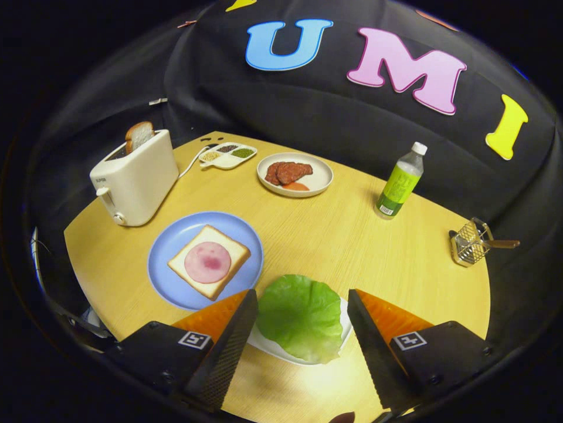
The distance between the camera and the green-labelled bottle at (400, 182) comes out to 336 mm.
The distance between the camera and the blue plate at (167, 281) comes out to 255 mm.
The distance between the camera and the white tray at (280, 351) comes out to 189 mm.
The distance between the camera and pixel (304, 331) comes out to 197 mm.
